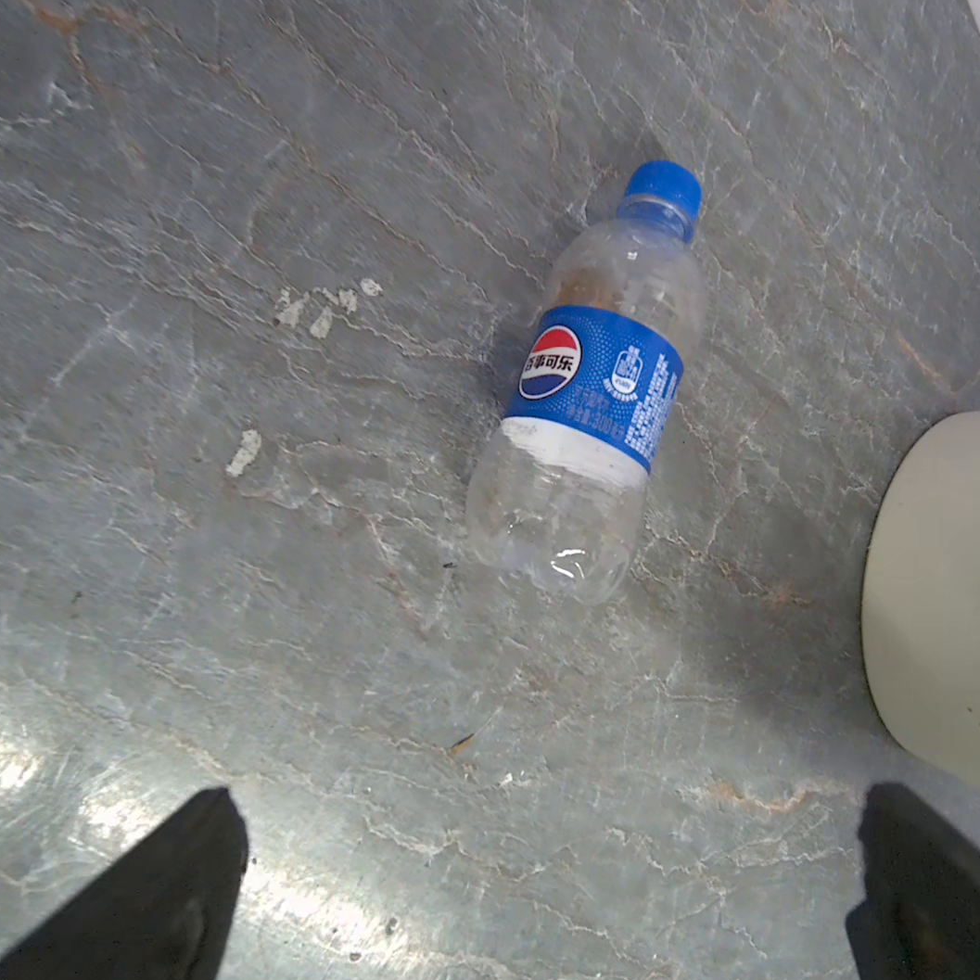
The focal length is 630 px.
Operator: What's the sideways correction so the jaws line up with the bottle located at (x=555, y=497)?
Robot: 0.7 centimetres to the right.
Operator: Along the approach vector, what's the offset from the TCP to the bottle?
(A) 11.5 centimetres (B) 6.4 centimetres
Robot: (A)
